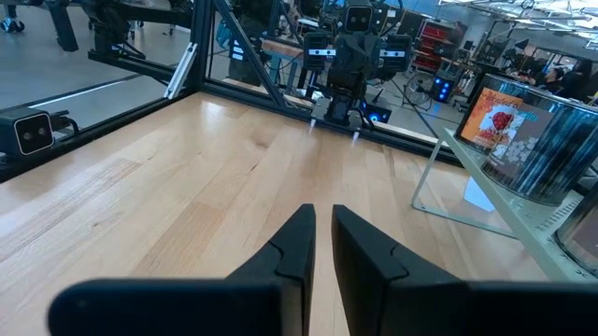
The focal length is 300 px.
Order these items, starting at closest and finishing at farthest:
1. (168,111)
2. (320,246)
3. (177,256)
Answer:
(177,256)
(320,246)
(168,111)

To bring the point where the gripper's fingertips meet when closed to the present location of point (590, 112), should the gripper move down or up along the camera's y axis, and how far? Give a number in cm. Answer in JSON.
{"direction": "up", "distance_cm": 6.4}

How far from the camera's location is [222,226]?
35.2cm

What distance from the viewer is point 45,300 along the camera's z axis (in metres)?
0.23

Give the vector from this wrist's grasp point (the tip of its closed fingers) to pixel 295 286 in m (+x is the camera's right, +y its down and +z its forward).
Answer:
(-0.011, 0.002, -0.056)

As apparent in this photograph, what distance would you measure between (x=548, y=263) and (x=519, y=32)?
15.302ft

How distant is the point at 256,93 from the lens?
77.2 centimetres

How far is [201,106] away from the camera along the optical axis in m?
0.67

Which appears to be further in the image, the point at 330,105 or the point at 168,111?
the point at 330,105

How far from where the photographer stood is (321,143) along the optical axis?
0.65m

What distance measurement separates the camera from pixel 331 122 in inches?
29.12

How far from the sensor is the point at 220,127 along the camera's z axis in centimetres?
59.6

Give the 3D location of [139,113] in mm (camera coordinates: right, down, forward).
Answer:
(-288, -99, 553)

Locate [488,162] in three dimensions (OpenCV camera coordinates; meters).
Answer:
(0.202, -0.005, 0.319)

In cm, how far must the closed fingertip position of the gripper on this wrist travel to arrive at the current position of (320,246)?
26.4

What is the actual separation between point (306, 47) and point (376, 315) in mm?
531

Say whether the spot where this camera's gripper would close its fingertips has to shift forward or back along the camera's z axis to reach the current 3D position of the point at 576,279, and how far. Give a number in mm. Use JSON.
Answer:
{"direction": "forward", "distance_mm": 80}

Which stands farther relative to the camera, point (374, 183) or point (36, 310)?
point (374, 183)

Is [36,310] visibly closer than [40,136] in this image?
Yes

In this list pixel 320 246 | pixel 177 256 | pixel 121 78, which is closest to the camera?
pixel 177 256

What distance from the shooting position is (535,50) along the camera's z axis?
3659 mm

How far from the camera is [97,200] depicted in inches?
13.32

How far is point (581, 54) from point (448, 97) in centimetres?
142.1

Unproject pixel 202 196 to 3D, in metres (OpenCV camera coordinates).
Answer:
(-0.122, 0.037, 0.392)

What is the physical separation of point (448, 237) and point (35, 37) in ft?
12.14

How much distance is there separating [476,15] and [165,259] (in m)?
4.71

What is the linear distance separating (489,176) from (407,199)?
0.21 metres
